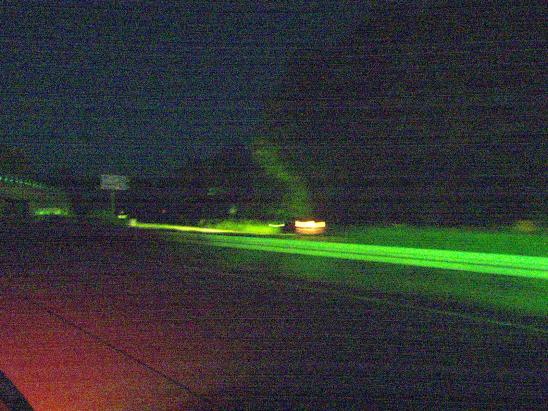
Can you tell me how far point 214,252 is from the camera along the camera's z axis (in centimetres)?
988

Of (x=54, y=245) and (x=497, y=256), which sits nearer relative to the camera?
(x=497, y=256)

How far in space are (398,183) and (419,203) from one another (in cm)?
291

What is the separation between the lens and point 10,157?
78296 mm

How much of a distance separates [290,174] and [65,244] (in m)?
21.7

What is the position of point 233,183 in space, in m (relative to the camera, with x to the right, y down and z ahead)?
(-8.50, -4.48, 71.75)

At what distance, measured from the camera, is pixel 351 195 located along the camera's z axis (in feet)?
104

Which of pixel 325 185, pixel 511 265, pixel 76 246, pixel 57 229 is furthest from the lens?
pixel 325 185

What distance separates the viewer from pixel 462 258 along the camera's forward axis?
5661 mm

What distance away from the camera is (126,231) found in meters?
13.0

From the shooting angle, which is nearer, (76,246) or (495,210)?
(76,246)

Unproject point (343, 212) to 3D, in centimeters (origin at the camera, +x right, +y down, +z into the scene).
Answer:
(613, 56, 3028)

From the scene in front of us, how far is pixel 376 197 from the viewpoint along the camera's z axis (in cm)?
2717

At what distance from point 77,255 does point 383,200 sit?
22317 mm

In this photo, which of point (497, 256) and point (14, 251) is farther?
point (14, 251)

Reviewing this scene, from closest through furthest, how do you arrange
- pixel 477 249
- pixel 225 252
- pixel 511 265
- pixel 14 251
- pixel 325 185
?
pixel 511 265, pixel 477 249, pixel 225 252, pixel 14 251, pixel 325 185

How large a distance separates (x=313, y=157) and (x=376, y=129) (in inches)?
350

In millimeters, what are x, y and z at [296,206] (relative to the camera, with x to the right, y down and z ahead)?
(2428, 81, 36877)

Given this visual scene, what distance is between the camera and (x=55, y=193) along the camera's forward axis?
2850 inches

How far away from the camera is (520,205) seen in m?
23.2

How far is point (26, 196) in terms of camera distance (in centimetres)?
6653

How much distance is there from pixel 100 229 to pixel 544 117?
27014 millimetres

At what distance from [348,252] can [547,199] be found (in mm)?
21934
